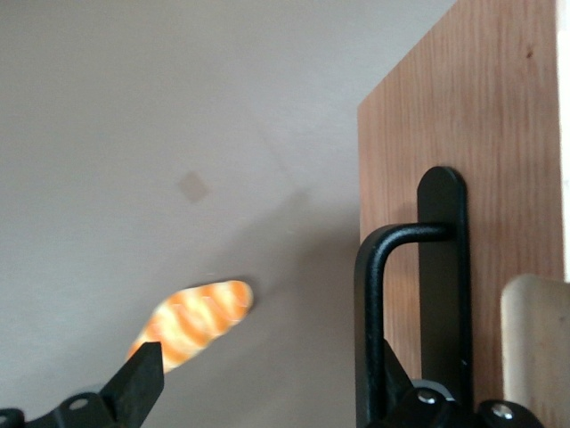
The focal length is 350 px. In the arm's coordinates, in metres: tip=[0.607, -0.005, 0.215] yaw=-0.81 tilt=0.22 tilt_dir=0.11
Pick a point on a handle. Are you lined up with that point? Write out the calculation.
Handle: at (378, 267)
Going straight down, the gripper lands at: (249, 271)
Offset right in the image ~ 0.041 m
Offset up in the image ~ 0.033 m
Image right, in the arm's axes = (cos(yaw), sin(yaw)) = (cos(-0.81), sin(-0.81)) = (0.689, -0.724)
Image up, in the arm's axes = (-sin(yaw), cos(yaw)) = (0.724, 0.689)
Move = offset right * image right + offset up * image up = 0.041 * (0.689, -0.724) + 0.033 * (0.724, 0.689) = (0.052, -0.007) m
Goal = tip + move = (0.607, -0.005) + (0.052, -0.007) = (0.659, -0.012) m
Distance to move = sqrt(0.052**2 + (-0.007)**2) = 0.052 m
Lined up (within 0.02 m)? 0.052 >= 0.02, so no
